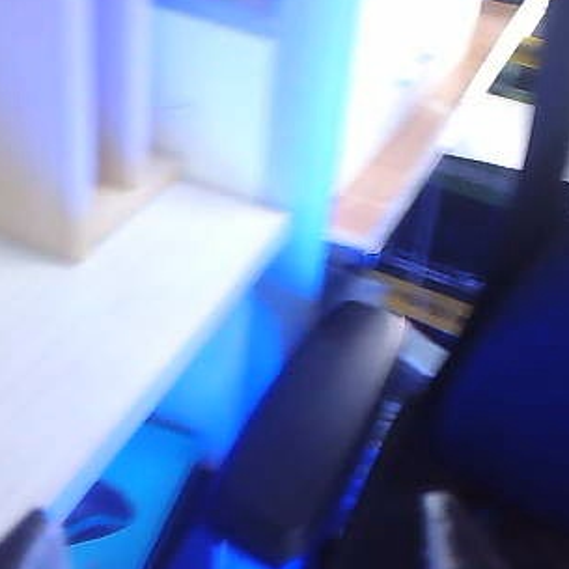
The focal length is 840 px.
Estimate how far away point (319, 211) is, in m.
0.608
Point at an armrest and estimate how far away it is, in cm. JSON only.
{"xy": [286, 469], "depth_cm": 53.9}
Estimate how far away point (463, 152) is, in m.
1.228
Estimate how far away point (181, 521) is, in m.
0.730
